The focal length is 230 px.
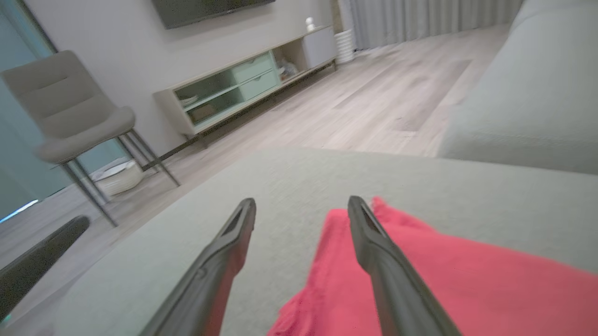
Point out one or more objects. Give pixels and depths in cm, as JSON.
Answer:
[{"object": "low cabinet", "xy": [233, 88], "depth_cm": 194.5}, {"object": "chair", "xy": [70, 112], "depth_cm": 116.0}]

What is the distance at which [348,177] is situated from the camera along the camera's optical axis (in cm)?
32.3

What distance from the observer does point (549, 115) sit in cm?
33.8

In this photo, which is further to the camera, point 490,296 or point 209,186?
point 209,186

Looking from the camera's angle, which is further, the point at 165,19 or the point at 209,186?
the point at 165,19

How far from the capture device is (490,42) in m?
1.90

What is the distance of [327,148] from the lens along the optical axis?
48.83 inches

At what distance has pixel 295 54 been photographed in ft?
8.12

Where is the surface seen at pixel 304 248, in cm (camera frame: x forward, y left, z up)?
(23.3, -0.5, -6.4)

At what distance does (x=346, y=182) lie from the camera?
1.018ft

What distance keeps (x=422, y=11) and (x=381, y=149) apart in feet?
9.32

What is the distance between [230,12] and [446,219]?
2.54 meters

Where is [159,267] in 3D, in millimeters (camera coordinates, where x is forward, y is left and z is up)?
(294, 181, -105)

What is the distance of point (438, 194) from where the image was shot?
24.3cm

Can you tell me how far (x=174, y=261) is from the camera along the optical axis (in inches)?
11.49

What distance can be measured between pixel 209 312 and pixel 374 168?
304 millimetres

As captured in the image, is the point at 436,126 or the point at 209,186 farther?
the point at 436,126
